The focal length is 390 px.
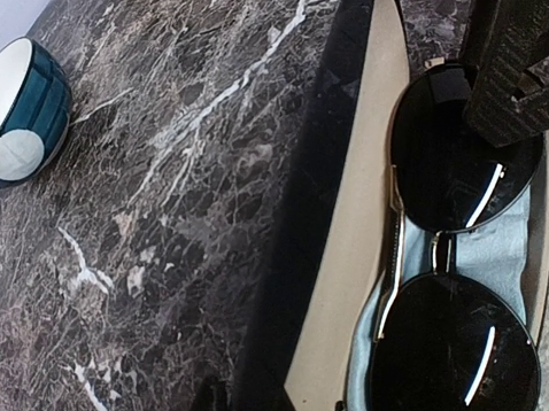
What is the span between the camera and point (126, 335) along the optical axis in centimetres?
18.5

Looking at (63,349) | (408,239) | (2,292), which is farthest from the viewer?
(2,292)

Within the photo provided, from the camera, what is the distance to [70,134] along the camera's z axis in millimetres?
263

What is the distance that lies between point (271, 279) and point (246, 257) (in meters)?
0.10

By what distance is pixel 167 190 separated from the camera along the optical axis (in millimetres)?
205

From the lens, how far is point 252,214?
180 mm

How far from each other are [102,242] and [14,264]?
0.326ft

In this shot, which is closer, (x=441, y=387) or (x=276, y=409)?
(x=276, y=409)

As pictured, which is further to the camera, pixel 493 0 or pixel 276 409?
pixel 493 0

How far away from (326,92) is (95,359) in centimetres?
18.4

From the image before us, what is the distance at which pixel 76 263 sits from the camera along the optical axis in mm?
217

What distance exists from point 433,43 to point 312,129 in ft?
0.41

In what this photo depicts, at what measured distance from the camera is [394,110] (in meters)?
0.13

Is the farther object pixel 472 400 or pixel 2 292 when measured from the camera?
pixel 2 292

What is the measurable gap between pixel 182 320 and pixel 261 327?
4.46 inches

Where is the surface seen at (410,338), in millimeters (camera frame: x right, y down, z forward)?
(42, 40, 111)

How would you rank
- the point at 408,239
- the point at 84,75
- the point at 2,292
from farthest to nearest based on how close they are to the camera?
the point at 84,75 > the point at 2,292 > the point at 408,239

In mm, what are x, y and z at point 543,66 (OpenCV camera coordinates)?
(125, -60, 144)

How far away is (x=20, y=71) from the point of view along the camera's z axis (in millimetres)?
239

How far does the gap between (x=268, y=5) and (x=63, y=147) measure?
178mm

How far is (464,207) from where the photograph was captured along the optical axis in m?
0.12

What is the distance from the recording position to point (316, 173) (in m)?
0.08

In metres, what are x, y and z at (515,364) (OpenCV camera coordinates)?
(0.072, 0.048, 0.097)
